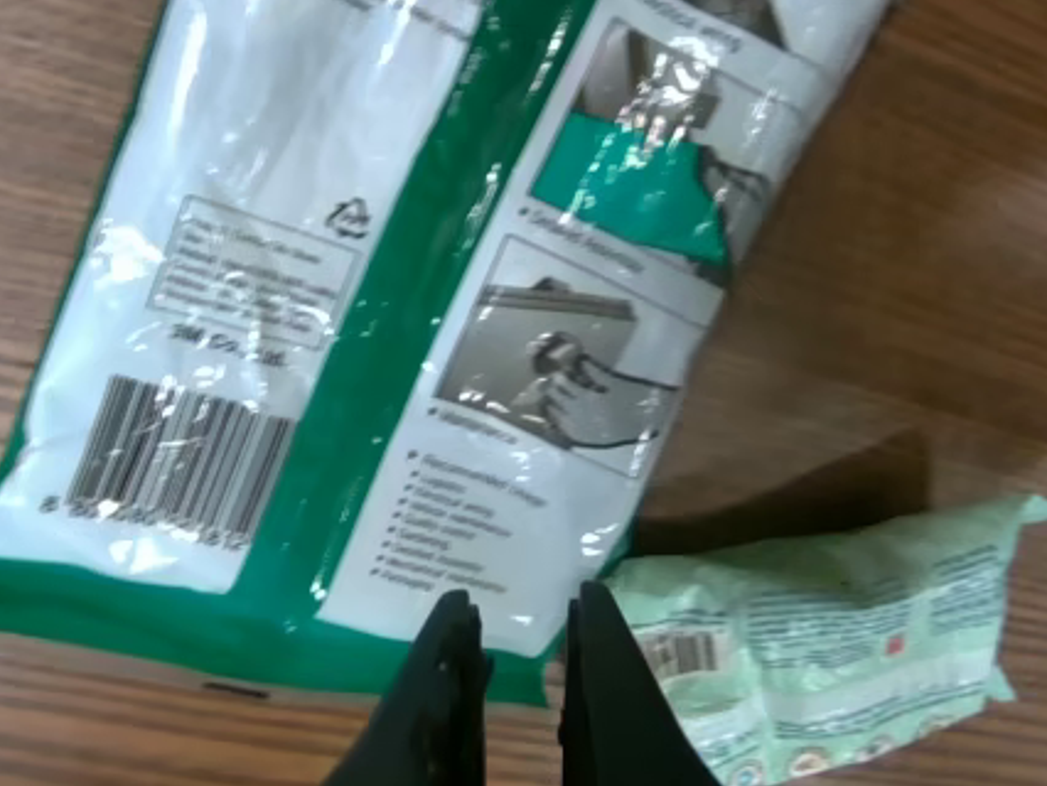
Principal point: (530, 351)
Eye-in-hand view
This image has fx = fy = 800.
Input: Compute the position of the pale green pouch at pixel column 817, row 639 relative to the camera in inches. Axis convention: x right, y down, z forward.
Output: [2.8, 2.8, 7.8]
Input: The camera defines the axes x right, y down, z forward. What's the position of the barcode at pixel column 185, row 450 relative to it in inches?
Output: [-2.7, 0.8, 6.3]
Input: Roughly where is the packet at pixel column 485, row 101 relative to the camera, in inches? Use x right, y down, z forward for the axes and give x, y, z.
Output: [-0.3, -1.9, 6.1]
